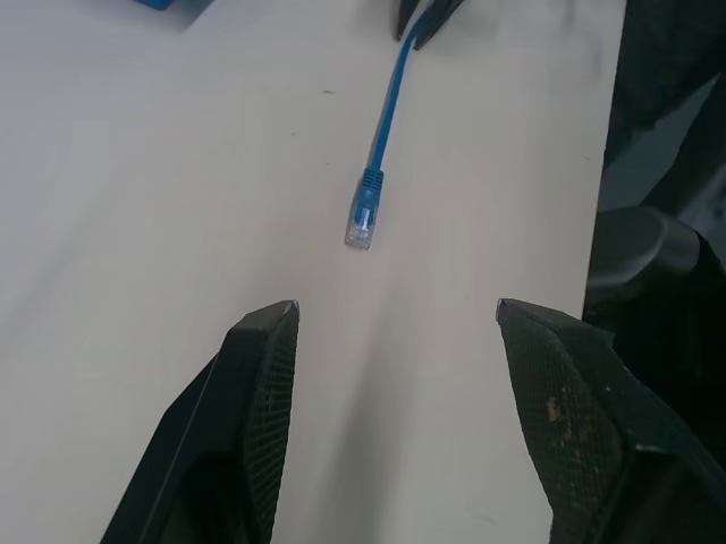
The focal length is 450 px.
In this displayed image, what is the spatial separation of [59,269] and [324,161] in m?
0.126

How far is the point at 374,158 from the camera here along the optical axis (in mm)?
227

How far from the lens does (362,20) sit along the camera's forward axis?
27.7 centimetres

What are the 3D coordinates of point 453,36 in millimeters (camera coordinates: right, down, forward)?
(58, -153, 285)

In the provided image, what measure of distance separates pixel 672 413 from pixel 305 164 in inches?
7.50

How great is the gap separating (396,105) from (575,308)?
0.142m

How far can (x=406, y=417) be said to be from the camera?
174 millimetres

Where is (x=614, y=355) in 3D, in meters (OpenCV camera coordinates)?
(0.040, 0.013, 0.070)

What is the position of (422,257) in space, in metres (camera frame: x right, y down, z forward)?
(0.028, -0.008, 0.208)

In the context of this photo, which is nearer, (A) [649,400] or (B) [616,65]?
(A) [649,400]

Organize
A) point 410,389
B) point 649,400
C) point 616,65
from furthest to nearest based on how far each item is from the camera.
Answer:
1. point 616,65
2. point 410,389
3. point 649,400

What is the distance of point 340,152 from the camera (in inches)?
8.98

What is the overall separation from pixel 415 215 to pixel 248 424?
16.8 cm

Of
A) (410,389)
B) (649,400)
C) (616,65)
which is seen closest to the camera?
(649,400)

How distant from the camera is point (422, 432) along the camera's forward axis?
172mm

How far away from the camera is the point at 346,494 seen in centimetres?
15.8

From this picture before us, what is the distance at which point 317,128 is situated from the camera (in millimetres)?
233

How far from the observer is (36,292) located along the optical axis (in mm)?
173

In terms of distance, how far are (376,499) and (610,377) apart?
118mm

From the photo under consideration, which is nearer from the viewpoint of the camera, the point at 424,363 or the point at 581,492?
the point at 581,492

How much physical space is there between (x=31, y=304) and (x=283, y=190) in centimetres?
11.2

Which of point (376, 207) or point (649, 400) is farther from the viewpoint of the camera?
point (376, 207)

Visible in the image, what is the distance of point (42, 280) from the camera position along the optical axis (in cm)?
17.6
